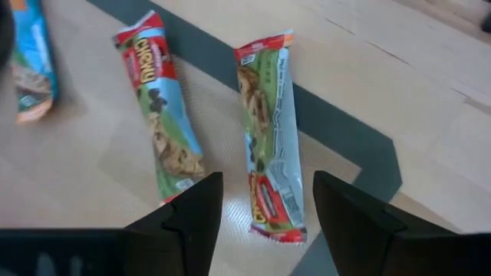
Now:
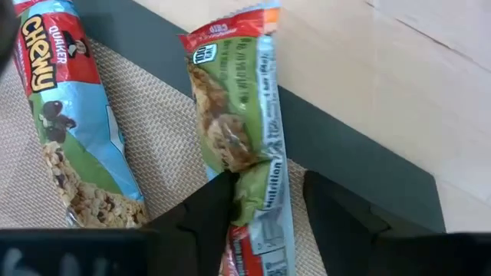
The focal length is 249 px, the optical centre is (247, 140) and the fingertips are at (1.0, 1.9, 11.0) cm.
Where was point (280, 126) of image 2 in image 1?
[292, 101]
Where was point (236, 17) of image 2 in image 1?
[268, 38]
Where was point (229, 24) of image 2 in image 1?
[264, 43]
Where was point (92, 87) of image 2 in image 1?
[175, 81]
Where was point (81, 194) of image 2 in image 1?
[169, 145]
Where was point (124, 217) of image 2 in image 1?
[193, 162]
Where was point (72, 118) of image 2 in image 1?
[165, 99]
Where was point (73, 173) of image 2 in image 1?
[164, 132]
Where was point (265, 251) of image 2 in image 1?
[280, 188]
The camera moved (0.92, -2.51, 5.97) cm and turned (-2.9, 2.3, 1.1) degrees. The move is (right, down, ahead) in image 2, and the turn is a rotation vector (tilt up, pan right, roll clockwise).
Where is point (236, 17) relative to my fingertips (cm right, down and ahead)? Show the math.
Match in image 1: (268, 38)
Lens distortion: small
Without the rotation = (268, 38) rotated by (2.9, -2.3, -1.1) degrees = (256, 23)
Disparity in x = 256 − 236 = 20 px
Pixels from centre = 256 − 247 = 9 px
Depth = (focal length × move right − pixels from centre × move ahead) / disparity = (249 × 0.92 − 9 × 5.97) / 20 = (229.08 − 53.73) / 20 = 175.35 / 20 = 8.8 cm
Right of the camera = (x − centre x) × depth / focal length = (236 − 247) × 8.8 / 249 = -0.4 cm
Down from the camera = (y − centre y) × depth / focal length = (17 − 140) × 8.8 / 249 = -4.3 cm
From the fingertips = (right, down, depth) − fingertips = (-0.4, -4.3, 8.8) − (1.0, 1.9, 11.0) = (-1.4, -6.2, -2.2) cm
If I closed now, would that point be between the fingertips? no
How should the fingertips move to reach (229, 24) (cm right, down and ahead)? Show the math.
Match in image 1: (264, 43)
Lens distortion: small
Without the rotation = (264, 43) rotated by (2.9, -2.3, -1.1) degrees = (252, 28)
Disparity in x = 252 − 229 = 23 px
Pixels from centre = 252 − 247 = 5 px
Depth = (focal length × move right − pixels from centre × move ahead) / disparity = (249 × 0.92 − 5 × 5.97) / 23 = (229.08 − 29.85) / 23 = 199.23 / 23 = 8.7 cm
Right of the camera = (x − centre x) × depth / focal length = (229 − 247) × 8.7 / 249 = -0.6 cm
Down from the camera = (y − centre y) × depth / focal length = (24 − 140) × 8.7 / 249 = -4.1 cm
From the fingertips = (right, down, depth) − fingertips = (-0.6, -4.1, 8.7) − (1.0, 1.9, 11.0) = (-1.6, -6.0, -2.3) cm
If I closed now, would that point be between the fingertips? no
